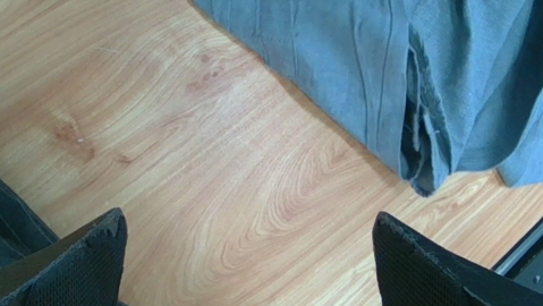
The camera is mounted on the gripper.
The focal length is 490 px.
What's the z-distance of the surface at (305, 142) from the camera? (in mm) 335
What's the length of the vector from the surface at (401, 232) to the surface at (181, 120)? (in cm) 19.8
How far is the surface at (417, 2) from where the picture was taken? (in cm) 35.0
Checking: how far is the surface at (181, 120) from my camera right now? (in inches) 11.7
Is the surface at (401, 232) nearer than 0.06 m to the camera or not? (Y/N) N
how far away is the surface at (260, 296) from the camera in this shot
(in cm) 33.2
